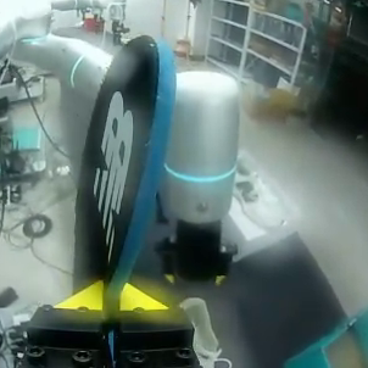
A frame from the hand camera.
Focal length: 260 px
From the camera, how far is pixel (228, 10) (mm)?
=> Close to 4199 millimetres.
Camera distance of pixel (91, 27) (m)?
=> 3.277 metres from the camera.
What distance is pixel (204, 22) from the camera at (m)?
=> 4.451 metres.
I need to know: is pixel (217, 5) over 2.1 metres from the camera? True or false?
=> True.
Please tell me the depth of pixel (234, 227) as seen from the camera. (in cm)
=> Pixel (234, 227) sits about 70.6 centimetres away.
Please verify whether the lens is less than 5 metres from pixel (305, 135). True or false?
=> True.
